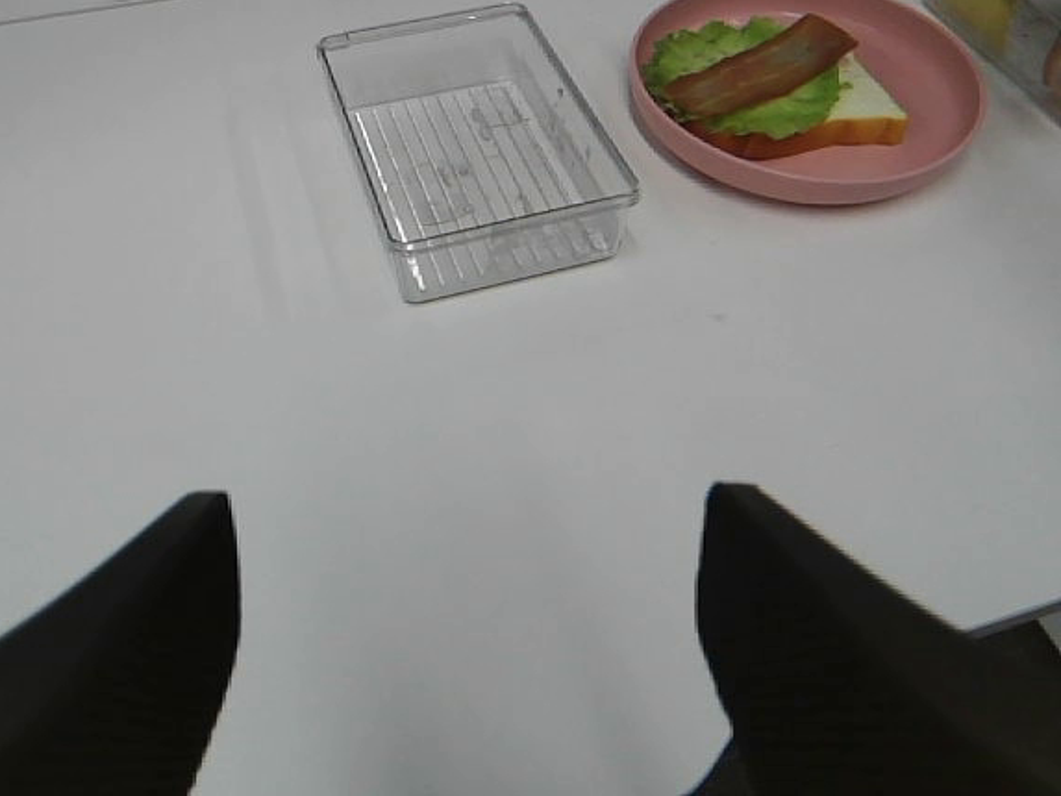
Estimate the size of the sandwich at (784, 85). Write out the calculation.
Real size ≈ 13.6 cm
Edge pixels: (656, 97), (873, 77)
Size in the image = √((873 − 656)² + (97 − 77)²) = 218 px
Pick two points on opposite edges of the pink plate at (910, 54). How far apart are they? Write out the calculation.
Real size ≈ 20.4 cm
Edge pixels: (630, 55), (978, 125)
Size in the image = √((978 − 630)² + (125 − 55)²) = 355 px
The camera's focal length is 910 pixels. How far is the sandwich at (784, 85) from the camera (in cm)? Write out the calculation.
Distance from the camera = focal length × real size ÷ size in the image = 910 × 13.6 ÷ 218 = 56.8 cm
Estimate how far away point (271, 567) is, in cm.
38.2
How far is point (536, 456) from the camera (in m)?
0.42
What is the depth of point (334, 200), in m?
0.53
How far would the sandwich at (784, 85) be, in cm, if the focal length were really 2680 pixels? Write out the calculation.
Distance from the camera = focal length × real size ÷ size in the image = 2680 × 13.6 ÷ 218 = 167.2 cm
